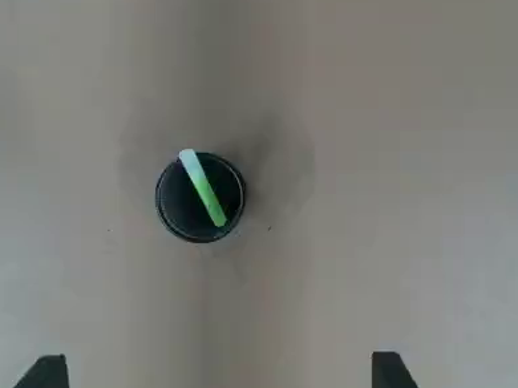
Give me the side offset to the black pen holder at <181, 209>, measured from the fingertips.

left 2.6 in

Tell me the distance between the camera and the black pen holder at <181, 209>.

around 20.4 in

